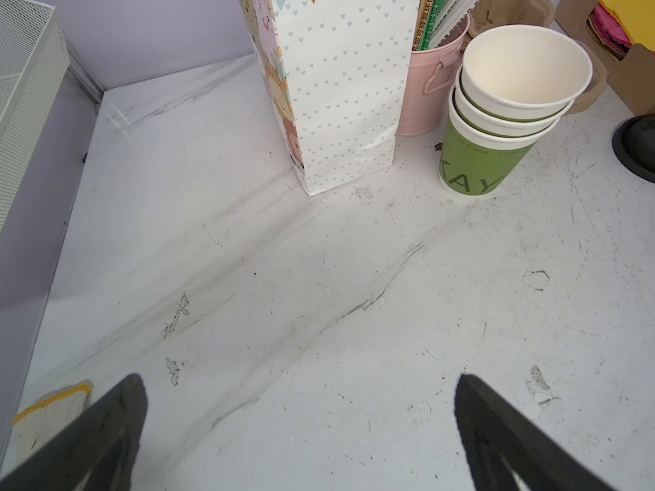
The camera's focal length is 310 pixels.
left or right to line up w/ the white patterned paper bag at column 328, row 2? Use a full sentence. -> To bring the tool in line with the white patterned paper bag at column 328, row 2, nudge it right.
How far away along the pointing direction is the white patterned paper bag at column 328, row 2 from the gripper fingertips, in mm? Use a full sentence. -> Ignoring sideways offset, the white patterned paper bag at column 328, row 2 is ahead of the fingertips along the tool axis by 193 millimetres.
To have my jaws aim straight at the white patterned paper bag at column 328, row 2, which way in my camera view: up or down? Use a full sentence. -> In the gripper's camera frame, the direction toward the white patterned paper bag at column 328, row 2 is up.
